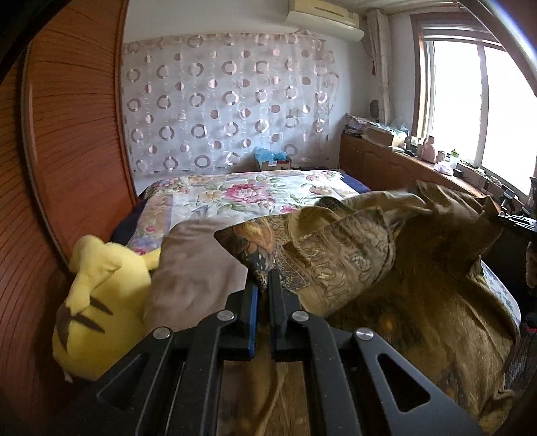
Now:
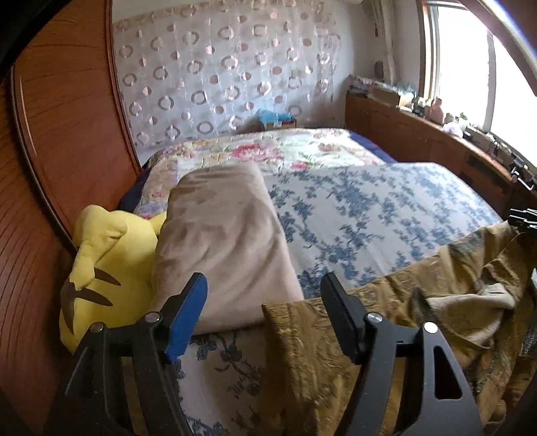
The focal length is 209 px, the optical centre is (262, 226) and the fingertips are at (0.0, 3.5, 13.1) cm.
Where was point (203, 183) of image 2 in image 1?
[192, 237]
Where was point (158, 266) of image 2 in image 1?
[150, 310]
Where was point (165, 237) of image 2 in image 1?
[157, 286]
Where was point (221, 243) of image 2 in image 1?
[205, 296]
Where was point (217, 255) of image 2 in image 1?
[201, 306]
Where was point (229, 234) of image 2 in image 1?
[212, 289]
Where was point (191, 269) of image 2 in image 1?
[178, 315]
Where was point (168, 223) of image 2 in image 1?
[159, 273]
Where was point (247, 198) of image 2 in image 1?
[230, 257]
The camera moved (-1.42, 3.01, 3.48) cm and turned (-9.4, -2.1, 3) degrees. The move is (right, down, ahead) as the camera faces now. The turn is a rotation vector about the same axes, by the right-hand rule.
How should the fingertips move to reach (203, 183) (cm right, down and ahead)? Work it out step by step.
Match in image 1: (192, 237)
Lens distortion: too large to triangulate
Depth ≈ 28.0 cm
Right of the camera ≈ -8.4 cm
Down from the camera ≈ -5.9 cm
From the fingertips = (right, down, depth) − fingertips = (-8.4, -5.9, 28.0) − (0.0, 3.5, 13.1) = (-8.4, -9.4, 14.9) cm
Is that point where the fingertips would close? no
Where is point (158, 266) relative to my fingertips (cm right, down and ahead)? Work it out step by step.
Match in image 1: (150, 310)
Lens distortion: too large to triangulate
Depth ≈ 19.9 cm
Right of the camera ≈ -11.0 cm
Down from the camera ≈ 4.3 cm
From the fingertips = (right, down, depth) − fingertips = (-11.0, 4.3, 19.9) − (0.0, 3.5, 13.1) = (-11.0, 0.8, 6.8) cm
Is that point where the fingertips would close? no
